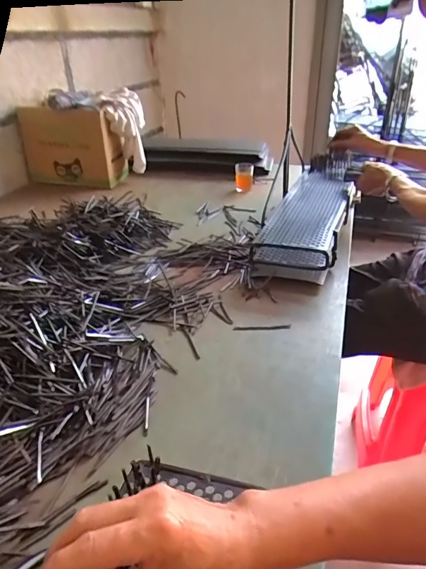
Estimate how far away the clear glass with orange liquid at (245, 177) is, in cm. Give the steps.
Endpoints: (244, 163), (244, 192)
Physical size ≈ 9.2 cm
Size in pixels = 192 - 163 = 29 px
Focal length ≈ 420 px
Distance from the camera = focal length * physical size / size in pixels = 420 * 9.2 / 29 = 133.2 cm
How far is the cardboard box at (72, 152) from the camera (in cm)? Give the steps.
Endpoints: (22, 147), (122, 147)
Physical size ≈ 32.3 cm
Size in pixels = 122 - 22 = 100 px
Distance from the camera = focal length * physical size / size in pixels = 420 * 32.3 / 100 = 135.7 cm
